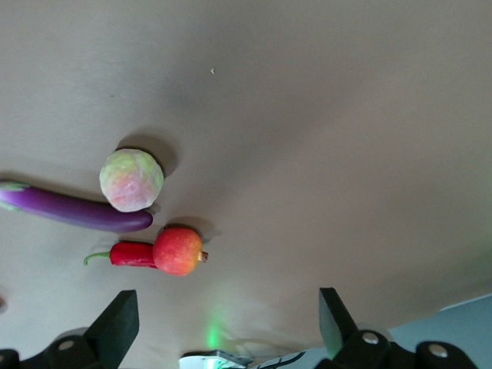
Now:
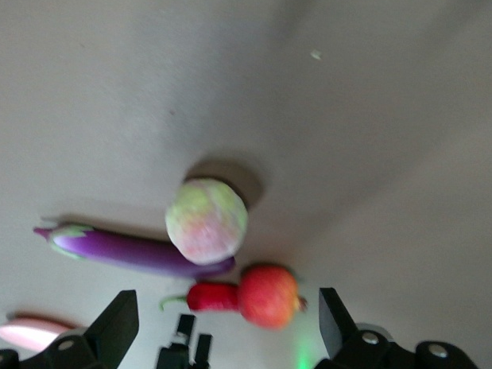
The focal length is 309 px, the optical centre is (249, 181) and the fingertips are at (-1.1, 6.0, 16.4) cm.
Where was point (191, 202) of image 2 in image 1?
[121, 163]
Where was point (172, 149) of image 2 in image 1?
[110, 123]
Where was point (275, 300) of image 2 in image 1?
[182, 250]
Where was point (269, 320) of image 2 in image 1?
[177, 265]
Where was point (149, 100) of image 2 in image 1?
[95, 84]
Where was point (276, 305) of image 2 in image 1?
[182, 254]
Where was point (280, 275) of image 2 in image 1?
[188, 233]
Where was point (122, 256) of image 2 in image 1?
[55, 210]
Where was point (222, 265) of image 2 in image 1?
[142, 221]
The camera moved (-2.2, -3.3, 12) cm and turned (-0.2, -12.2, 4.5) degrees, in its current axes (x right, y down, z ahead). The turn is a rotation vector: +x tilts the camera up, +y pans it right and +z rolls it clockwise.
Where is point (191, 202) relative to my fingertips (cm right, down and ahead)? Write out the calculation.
Same point in image 1: (121, 163)
Lens distortion: small
Corrected for the turn = (121, 163) rotated by (0.2, 12.2, -4.5) degrees = (192, 170)
Disparity in y = 170 − 202 = -32 px
Pixels from centre = 170 − 181 = -11 px
Depth = (focal length × move down − pixels from centre × move ahead) / disparity = (309 × (-3.3) − (-11) × 12) / (-32) = (-1019.7 − (-132)) / (-32) = -887.7 / (-32) = 27.7 cm
Right of the camera = (x − centre x) × depth / focal length = (191 − 249) × 27.7 / 309 = -5.2 cm
Down from the camera = (y − centre y) × depth / focal length = (202 − 181) × 27.7 / 309 = 1.9 cm
From the fingertips = (right, down, depth) − fingertips = (-5.2, 1.9, 27.7) − (-1.1, 6.0, 16.4) = (-4.1, -4.1, 11.3) cm
Between the fingers? no
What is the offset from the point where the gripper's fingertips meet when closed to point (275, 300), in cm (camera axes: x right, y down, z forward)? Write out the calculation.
Same point in image 1: (182, 250)
Lens distortion: small
Corrected for the turn = (182, 250) rotated by (0.2, 12.2, -4.5) degrees = (254, 250)
Disparity in y = 250 − 300 = -50 px
Pixels from centre = 250 − 181 = 69 px
Depth = (focal length × move down − pixels from centre × move ahead) / disparity = (309 × (-3.3) − 69 × 12) / (-50) = (-1019.7 − 828) / (-50) = -1847.7 / (-50) = 37.0 cm
Right of the camera = (x − centre x) × depth / focal length = (275 − 249) × 37.0 / 309 = 3.1 cm
Down from the camera = (y − centre y) × depth / focal length = (300 − 181) × 37.0 / 309 = 14.2 cm
From the fingertips = (right, down, depth) − fingertips = (3.1, 14.2, 37.0) − (-1.1, 6.0, 16.4) = (4.2, 8.2, 20.6) cm
Between the fingers? no
